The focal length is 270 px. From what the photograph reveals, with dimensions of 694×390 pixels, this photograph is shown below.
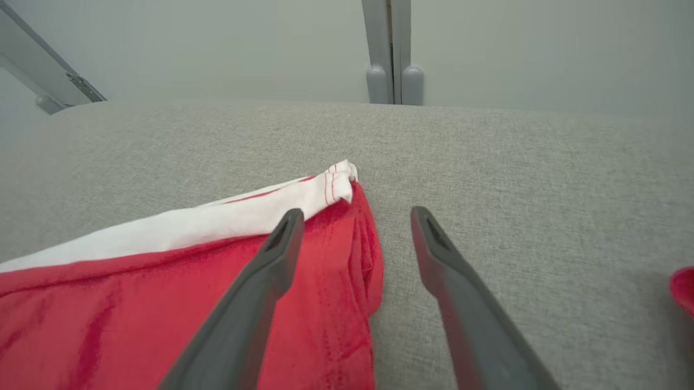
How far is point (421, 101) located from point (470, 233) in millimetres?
401

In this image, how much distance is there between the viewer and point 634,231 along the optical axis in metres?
0.16

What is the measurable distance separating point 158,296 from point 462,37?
493mm

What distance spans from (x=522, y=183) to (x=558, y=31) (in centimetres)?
32.5

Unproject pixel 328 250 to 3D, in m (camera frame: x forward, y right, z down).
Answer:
(0.166, -0.012, 0.035)

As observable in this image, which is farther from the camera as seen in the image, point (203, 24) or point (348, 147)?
point (203, 24)

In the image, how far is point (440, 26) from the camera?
40.6cm

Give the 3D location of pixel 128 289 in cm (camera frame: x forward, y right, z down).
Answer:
(17.5, -14.8, 6.5)

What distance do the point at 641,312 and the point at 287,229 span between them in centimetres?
18.9

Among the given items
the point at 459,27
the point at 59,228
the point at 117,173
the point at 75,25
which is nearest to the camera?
the point at 59,228

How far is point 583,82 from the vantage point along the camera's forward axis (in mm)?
408

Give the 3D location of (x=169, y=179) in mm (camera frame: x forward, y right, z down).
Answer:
(261, -175, -14)

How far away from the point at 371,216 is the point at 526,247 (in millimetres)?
100

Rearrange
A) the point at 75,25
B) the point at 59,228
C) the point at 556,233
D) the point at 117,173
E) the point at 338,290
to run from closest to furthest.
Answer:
the point at 338,290 → the point at 556,233 → the point at 59,228 → the point at 117,173 → the point at 75,25

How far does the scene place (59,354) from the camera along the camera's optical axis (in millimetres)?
151

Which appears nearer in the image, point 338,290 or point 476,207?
point 338,290

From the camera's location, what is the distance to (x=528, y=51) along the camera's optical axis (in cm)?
39.7

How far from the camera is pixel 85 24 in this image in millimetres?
581

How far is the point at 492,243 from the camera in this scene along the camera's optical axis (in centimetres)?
17.2

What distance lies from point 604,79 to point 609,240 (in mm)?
387

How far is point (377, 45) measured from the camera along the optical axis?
0.46m

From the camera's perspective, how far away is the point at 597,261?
0.15 meters

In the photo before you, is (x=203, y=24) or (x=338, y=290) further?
(x=203, y=24)
